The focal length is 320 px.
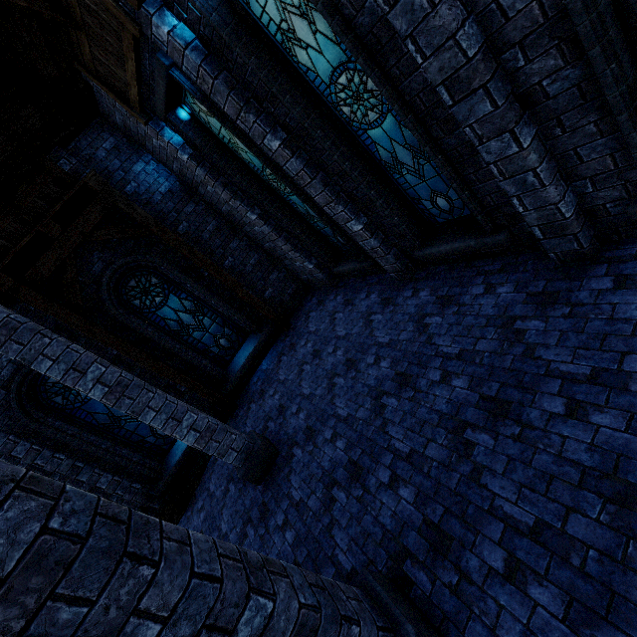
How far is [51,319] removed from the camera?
7.54 m

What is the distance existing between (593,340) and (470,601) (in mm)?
2687

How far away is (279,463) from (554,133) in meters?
6.19

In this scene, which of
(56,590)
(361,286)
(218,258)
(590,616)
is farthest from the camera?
(218,258)

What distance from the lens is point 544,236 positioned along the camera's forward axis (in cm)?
379

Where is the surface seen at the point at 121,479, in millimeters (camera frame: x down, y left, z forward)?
(4164, 5092, 8250)

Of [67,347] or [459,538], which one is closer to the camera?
[459,538]

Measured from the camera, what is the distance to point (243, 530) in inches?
222

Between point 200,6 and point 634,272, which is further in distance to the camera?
point 200,6

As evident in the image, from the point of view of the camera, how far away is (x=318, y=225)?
763cm

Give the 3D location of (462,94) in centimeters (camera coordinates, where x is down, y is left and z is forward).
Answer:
(-208, -133, 296)

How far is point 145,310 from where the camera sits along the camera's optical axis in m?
8.77

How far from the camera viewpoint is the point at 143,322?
8.37m

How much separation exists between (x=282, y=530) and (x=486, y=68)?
6.18 m

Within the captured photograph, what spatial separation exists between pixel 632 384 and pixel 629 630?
176 cm

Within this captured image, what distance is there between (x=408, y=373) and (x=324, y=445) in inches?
73.6

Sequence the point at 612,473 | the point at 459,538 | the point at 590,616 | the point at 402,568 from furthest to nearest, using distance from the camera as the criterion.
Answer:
the point at 402,568
the point at 459,538
the point at 612,473
the point at 590,616

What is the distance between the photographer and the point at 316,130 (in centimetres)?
460

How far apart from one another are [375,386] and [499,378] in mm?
1977

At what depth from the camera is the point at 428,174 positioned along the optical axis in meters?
4.60

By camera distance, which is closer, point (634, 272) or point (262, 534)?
point (634, 272)

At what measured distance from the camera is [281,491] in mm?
5500

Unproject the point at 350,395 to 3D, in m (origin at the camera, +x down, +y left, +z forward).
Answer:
(1.36, -0.57, 5.62)
